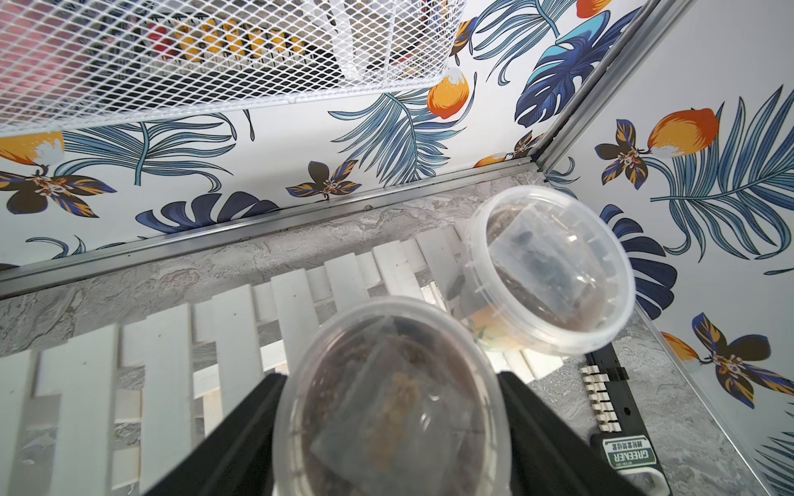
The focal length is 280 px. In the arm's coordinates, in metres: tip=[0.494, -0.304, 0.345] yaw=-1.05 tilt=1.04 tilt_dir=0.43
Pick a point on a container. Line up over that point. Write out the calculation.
Container: pixel (541, 292)
Spot straight below the gripper: (354, 412)
Error right in the picture ~ 0.060 m
Error up in the picture ~ 0.032 m
Picture right, in the arm's axes = (cos(yaw), sin(yaw)) = (cos(-1.05), sin(-1.05)) = (0.498, -0.867)
Picture up, in the arm's axes = (-sin(yaw), cos(yaw)) = (0.867, 0.498)
Move = error right * picture right + error up * picture up = 0.060 * (0.498, -0.867) + 0.032 * (0.867, 0.498) = (0.058, -0.036) m
Target = tip + move = (0.494, -0.304) + (0.058, -0.036) = (0.552, -0.340) m
Length of the move = sqrt(0.058**2 + (-0.036)**2) = 0.068 m
Lined up to begin with (within 0.02 m)? 0.068 >= 0.02, so no
